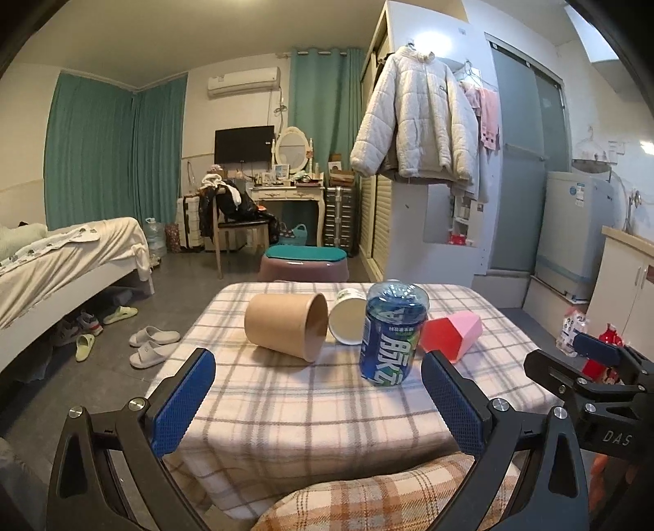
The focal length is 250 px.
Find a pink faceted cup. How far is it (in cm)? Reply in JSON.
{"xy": [449, 334], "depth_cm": 28.2}
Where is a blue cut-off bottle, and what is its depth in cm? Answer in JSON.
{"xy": [392, 334], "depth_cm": 24.6}
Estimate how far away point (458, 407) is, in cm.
7.0
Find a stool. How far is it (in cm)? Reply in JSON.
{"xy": [304, 263], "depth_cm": 87.0}
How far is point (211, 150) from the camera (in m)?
2.594
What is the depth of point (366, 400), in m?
0.251
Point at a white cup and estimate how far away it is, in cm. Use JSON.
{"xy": [347, 320], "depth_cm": 34.4}
